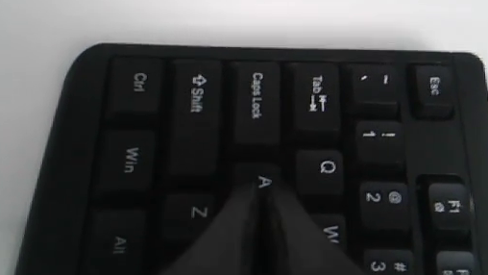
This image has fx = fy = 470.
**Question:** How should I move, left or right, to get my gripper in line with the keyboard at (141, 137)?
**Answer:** Left.

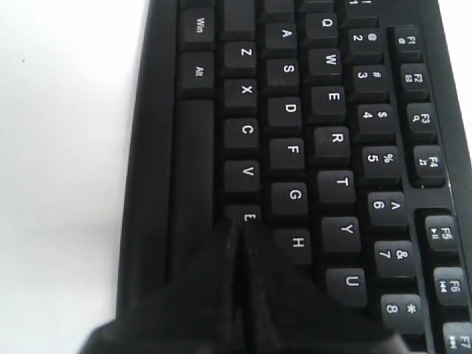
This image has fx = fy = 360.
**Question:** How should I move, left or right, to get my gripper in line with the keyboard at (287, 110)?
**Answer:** Right.

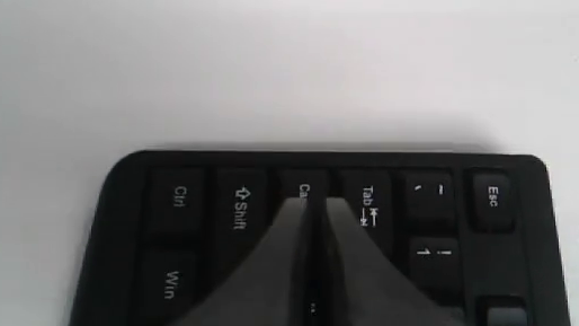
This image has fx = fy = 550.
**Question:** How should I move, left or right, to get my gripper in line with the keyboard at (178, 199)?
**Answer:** Left.

